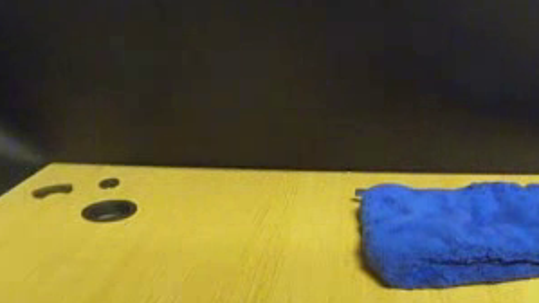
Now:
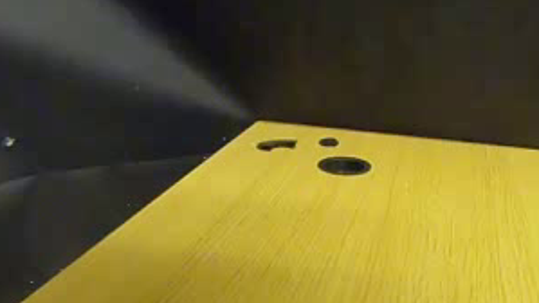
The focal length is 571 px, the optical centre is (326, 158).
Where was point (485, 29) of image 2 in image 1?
[248, 46]
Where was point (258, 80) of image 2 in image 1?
[46, 121]
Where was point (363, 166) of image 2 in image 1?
[128, 210]
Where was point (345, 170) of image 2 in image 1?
[108, 215]
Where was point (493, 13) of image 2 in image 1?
[253, 27]
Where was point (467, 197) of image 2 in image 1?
[224, 240]
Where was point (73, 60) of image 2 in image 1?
out of view
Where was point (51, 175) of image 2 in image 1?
out of view
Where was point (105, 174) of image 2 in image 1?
out of view
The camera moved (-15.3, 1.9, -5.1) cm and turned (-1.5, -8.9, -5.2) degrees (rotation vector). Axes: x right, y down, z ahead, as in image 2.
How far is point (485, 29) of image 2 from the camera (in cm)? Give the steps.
Match in image 1: (248, 46)
Lens distortion: too large to triangulate
Estimated depth ≈ 59.5 cm
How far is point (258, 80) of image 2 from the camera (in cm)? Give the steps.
Match in image 1: (46, 121)
Lens distortion: too large to triangulate
Estimated depth ≈ 68.7 cm
